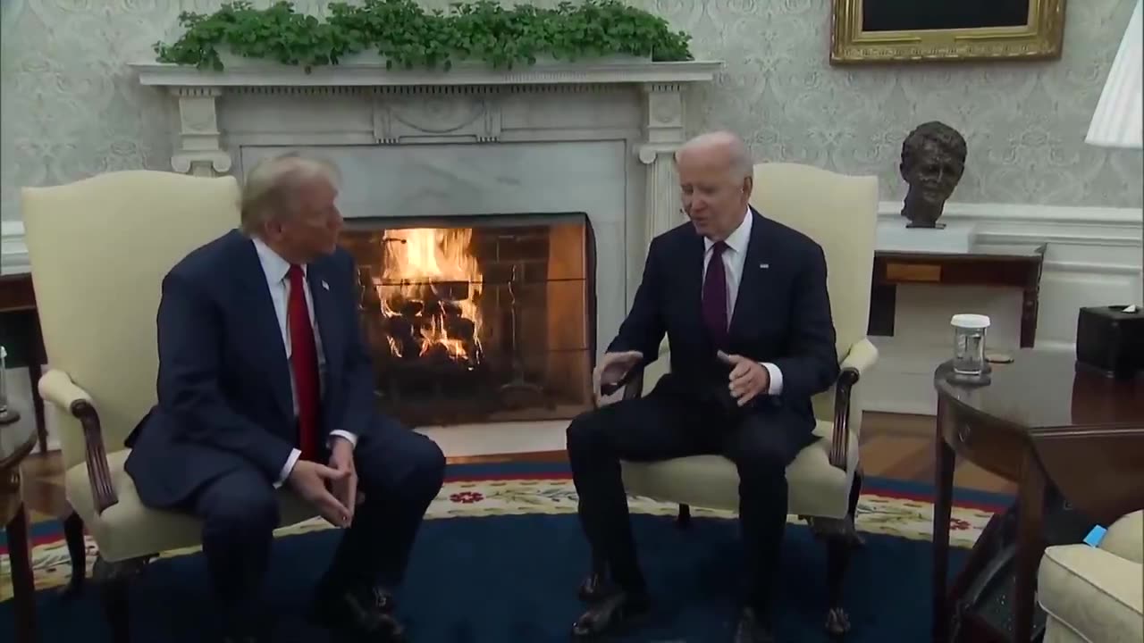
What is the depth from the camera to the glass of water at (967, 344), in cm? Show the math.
Opposite edges: (970, 313), (967, 375)
True size across the line of sight ≈ 13.0 cm
Size in pixels = √((970 - 967)² + (375 - 313)²) = 62 px
Focal length ≈ 1060 px
Distance = focal length × true size / size in pixels = 1060 × 13.0 / 62 = 222.3 cm
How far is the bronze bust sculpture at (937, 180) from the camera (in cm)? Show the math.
Opposite edges: (939, 121), (920, 227)
True size across the line of sight ≈ 39.1 cm
Size in pixels = √((939 - 920)² + (227 - 121)²) = 108 px
Distance = focal length × true size / size in pixels = 1060 × 39.1 / 108 = 383.8 cm
